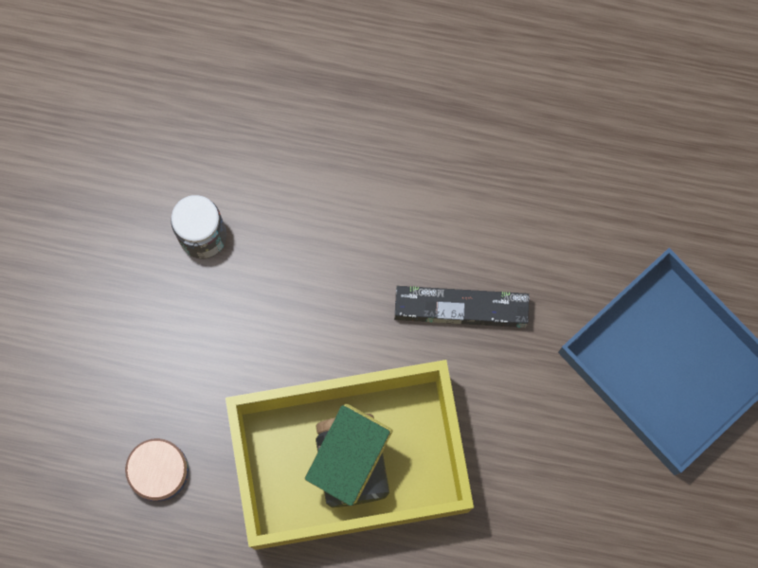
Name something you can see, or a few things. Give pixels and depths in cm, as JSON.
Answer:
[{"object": "sponge", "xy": [349, 454], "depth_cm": 223.7}, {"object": "jar", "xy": [198, 226], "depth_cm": 230.5}]

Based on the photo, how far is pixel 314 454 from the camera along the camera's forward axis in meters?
2.361

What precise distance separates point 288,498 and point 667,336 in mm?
581

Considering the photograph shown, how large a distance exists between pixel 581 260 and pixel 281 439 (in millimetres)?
497

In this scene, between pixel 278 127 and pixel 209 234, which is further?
pixel 278 127

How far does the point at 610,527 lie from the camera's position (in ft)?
7.702

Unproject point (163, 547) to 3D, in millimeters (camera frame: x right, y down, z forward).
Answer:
(-298, 365, 2339)

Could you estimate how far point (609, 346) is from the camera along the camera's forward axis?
94.19 inches

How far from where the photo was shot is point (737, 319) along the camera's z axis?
2.349m

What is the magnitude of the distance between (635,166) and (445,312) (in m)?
0.358

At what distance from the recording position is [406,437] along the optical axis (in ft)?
7.763

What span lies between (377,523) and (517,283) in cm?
41.6

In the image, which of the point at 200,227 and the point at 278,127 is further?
the point at 278,127

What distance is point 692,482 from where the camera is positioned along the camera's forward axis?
7.743 feet

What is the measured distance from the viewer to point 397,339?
2.396 meters

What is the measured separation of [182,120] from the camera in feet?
8.052

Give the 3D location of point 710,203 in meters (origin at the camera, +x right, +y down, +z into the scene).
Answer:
(0.477, -0.117, 2.436)
